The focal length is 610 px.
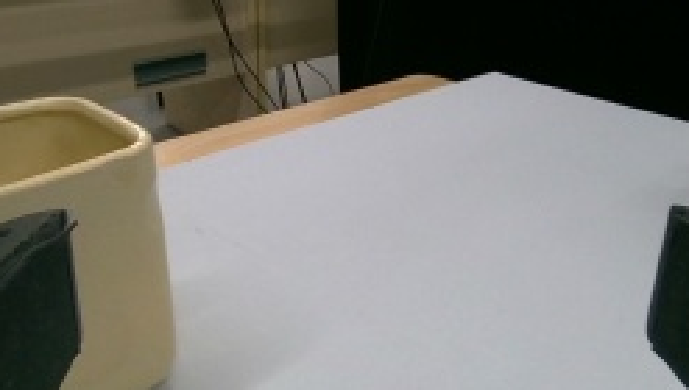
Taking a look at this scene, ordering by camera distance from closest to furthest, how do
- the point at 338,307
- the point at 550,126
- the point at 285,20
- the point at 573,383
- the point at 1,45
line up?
the point at 573,383 < the point at 338,307 < the point at 550,126 < the point at 1,45 < the point at 285,20

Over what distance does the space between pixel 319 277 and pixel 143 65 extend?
1.37m

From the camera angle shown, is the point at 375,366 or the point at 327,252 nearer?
the point at 375,366

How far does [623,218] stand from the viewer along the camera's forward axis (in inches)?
15.88

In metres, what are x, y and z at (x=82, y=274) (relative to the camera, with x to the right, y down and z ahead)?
(-0.090, 0.027, 0.201)

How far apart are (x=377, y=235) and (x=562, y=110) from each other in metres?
0.31

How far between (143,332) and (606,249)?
272mm

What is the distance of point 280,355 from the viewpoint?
274 millimetres

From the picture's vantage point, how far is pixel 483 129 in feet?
1.79

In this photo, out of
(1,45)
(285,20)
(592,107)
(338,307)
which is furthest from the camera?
(285,20)

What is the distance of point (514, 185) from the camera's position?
1.456 ft

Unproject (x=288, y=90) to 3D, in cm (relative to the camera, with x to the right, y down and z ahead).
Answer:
(-19.2, -35.3, 204.2)

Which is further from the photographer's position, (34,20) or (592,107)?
(34,20)

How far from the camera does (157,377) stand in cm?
24.4

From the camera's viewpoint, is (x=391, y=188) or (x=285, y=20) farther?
(x=285, y=20)

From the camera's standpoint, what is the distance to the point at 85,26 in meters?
1.40

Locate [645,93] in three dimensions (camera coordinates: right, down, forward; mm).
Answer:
(606, -206, 1271)

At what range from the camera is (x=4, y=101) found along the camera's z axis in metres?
1.33

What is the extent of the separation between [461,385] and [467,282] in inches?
3.11

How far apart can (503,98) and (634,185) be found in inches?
7.97

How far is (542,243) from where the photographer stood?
373 mm

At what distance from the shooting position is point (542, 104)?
1.999 feet

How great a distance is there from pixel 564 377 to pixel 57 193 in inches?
8.67
